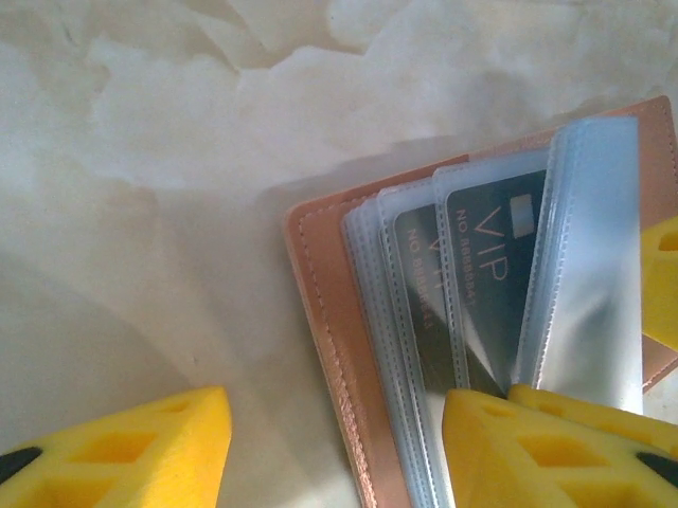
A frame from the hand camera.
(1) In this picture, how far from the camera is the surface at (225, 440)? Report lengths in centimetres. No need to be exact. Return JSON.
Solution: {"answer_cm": 9}
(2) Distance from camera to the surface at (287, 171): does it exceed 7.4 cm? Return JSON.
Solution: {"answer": true}
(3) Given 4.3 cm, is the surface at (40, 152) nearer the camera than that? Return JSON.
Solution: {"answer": false}
